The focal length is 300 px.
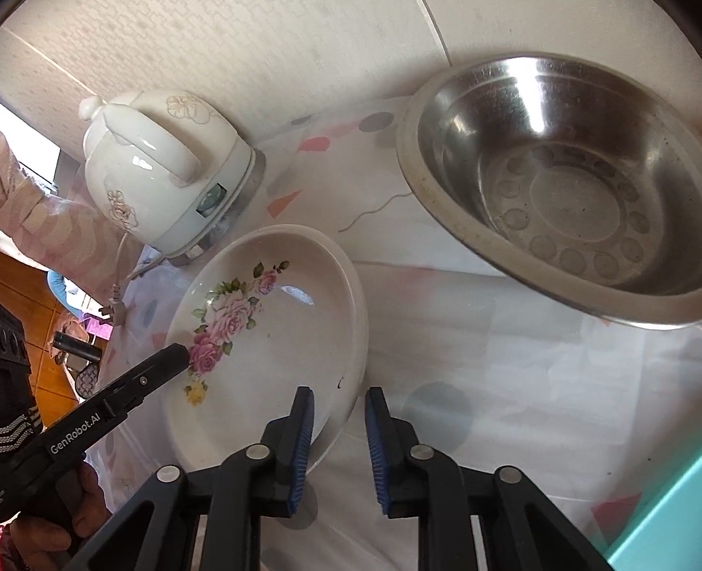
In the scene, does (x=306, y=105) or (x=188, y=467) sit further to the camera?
(x=306, y=105)

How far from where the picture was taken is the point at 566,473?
0.07 metres

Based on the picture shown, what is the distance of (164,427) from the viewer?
17.9 centimetres

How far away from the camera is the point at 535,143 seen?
0.453ft

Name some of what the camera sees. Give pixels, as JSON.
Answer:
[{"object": "wall", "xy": [297, 38]}, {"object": "steel bowl", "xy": [580, 192]}, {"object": "teal plate", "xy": [681, 529]}]

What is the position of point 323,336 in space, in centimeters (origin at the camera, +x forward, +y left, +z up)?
(14.8, 1.4, -2.6)

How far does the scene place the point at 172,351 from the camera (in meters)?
0.16

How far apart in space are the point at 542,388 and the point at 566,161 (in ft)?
0.43

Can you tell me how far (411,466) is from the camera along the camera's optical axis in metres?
0.07

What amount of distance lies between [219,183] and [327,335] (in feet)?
0.56

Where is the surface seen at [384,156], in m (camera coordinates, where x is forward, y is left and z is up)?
(0.197, -0.024, 0.092)

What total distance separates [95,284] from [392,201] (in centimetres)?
49.6

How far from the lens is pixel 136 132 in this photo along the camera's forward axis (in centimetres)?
12.9

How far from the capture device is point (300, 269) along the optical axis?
17.0 cm

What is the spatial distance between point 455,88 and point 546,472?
0.18 meters

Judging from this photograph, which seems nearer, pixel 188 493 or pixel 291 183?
pixel 188 493

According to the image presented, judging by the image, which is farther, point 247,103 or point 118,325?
point 118,325

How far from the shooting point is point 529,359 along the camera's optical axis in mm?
103
